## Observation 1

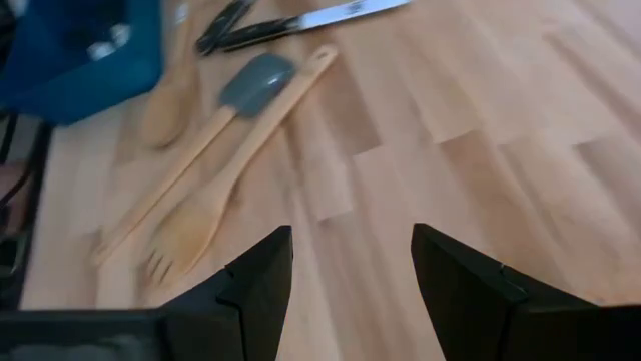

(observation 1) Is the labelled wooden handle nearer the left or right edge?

left

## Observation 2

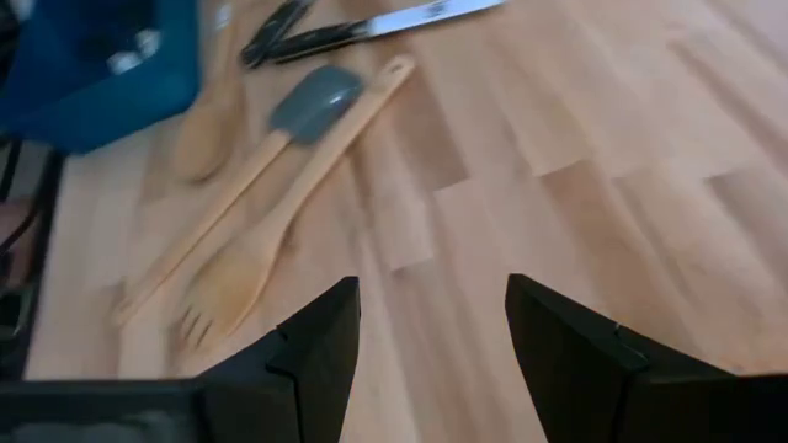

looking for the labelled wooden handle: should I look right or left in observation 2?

left

